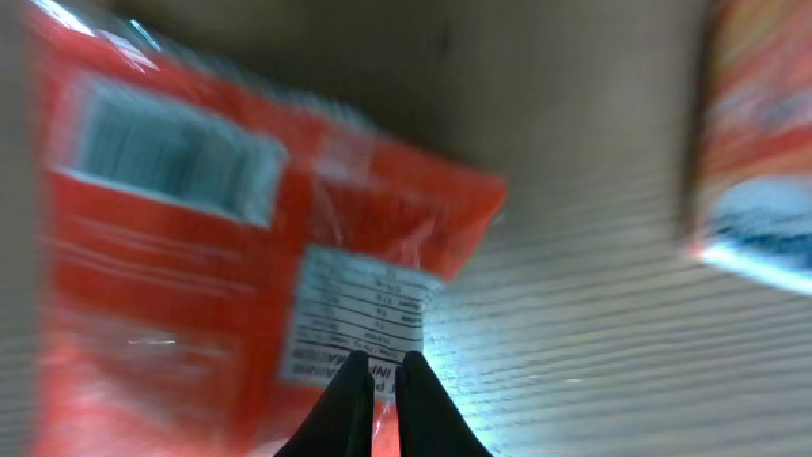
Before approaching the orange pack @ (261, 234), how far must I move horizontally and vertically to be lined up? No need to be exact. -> 0.03 m left and 0.01 m up.
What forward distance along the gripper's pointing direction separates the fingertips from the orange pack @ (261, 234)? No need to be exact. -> 0.04 m.
